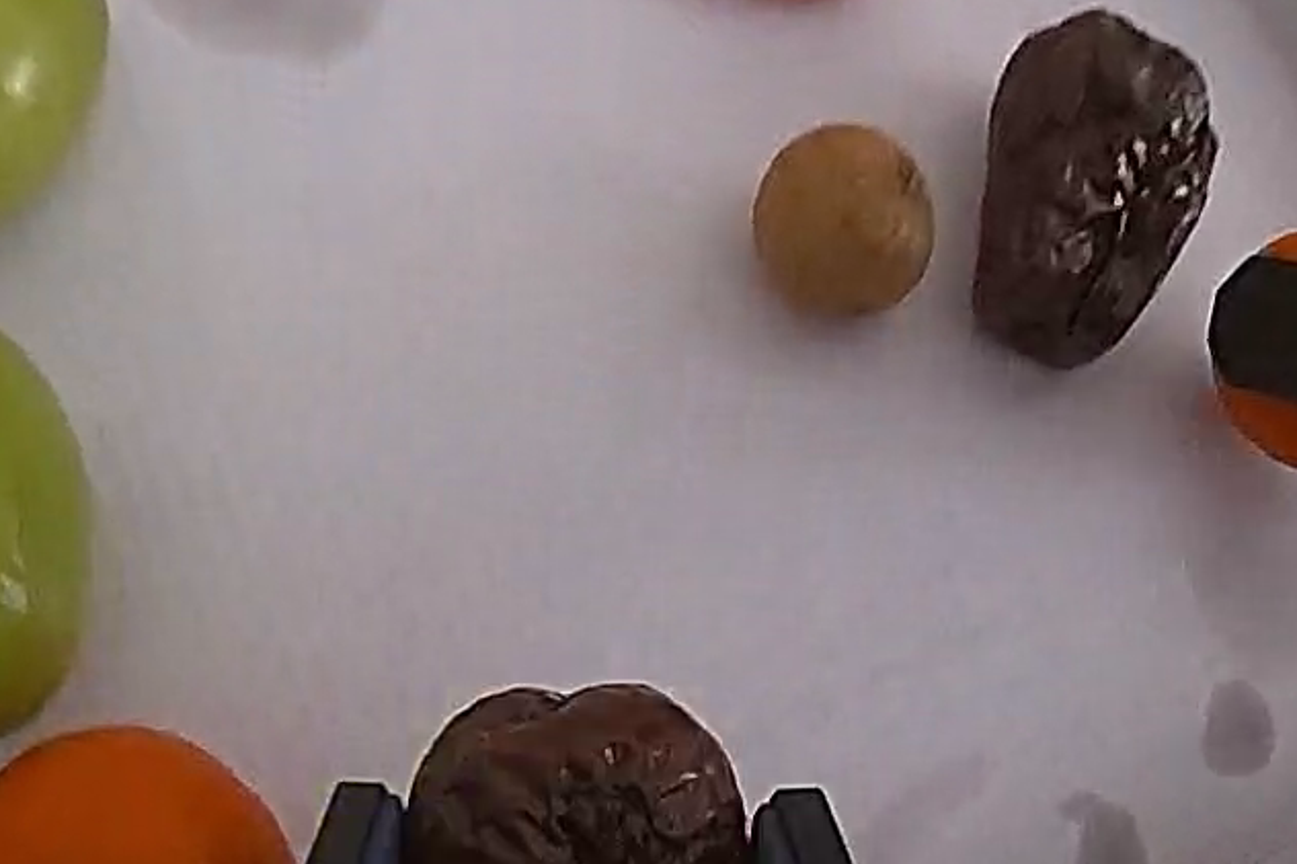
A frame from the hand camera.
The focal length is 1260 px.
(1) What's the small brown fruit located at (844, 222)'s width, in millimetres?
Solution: Best guess: 24 mm.
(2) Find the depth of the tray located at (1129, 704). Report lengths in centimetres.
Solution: Its depth is about 16.4 cm.
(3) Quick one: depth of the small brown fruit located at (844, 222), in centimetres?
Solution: Close to 15.5 cm.
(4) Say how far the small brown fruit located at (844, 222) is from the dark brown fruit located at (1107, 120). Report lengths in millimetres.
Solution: Roughly 43 mm.
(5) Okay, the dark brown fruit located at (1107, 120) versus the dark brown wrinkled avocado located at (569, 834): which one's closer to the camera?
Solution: The closer one is the dark brown wrinkled avocado.
